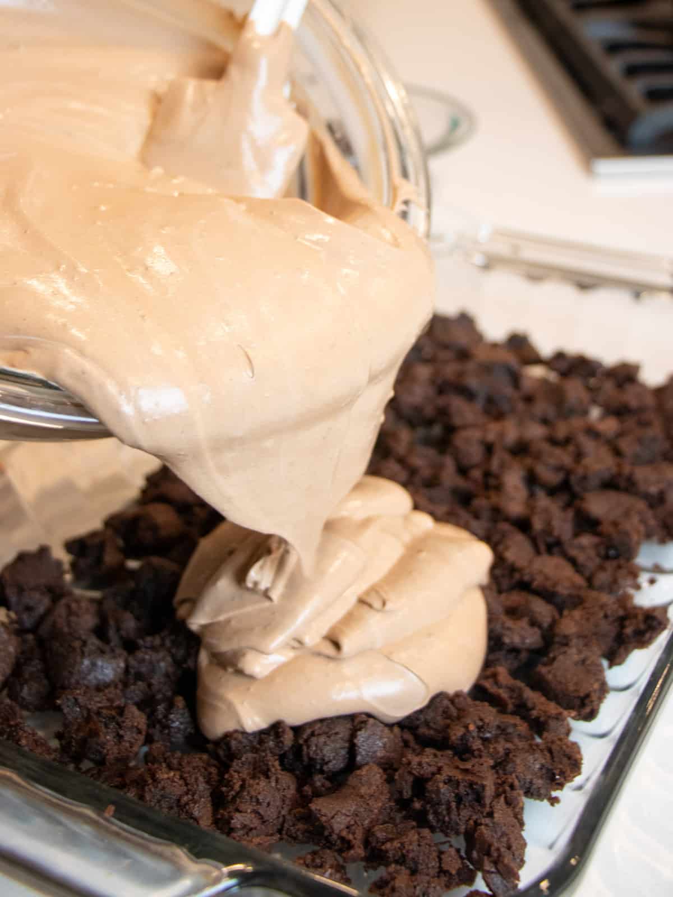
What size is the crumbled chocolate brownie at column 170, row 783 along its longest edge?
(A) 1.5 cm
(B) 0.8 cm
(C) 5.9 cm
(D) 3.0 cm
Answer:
D
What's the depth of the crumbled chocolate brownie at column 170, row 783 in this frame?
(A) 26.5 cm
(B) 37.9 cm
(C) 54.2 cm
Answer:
B
